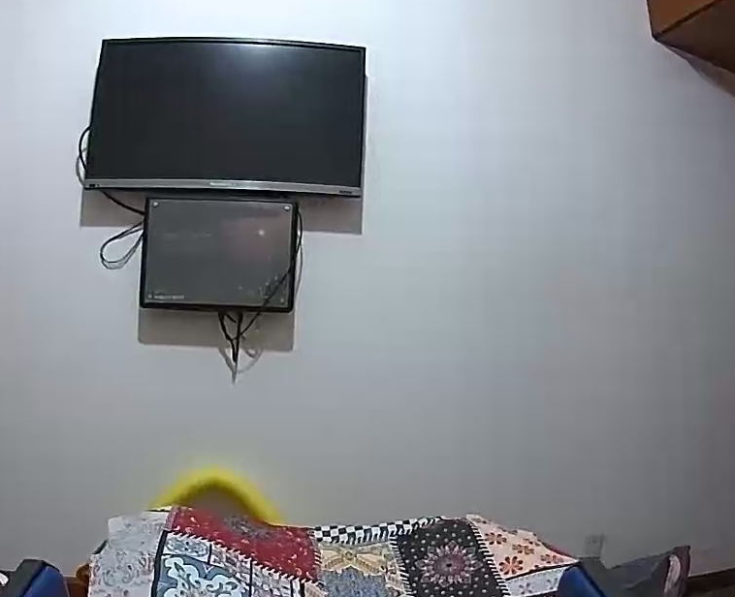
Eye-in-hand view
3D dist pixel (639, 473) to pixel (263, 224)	1.44 meters.
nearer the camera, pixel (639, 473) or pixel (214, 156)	Pixel (214, 156).
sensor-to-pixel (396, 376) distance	1.64 meters.
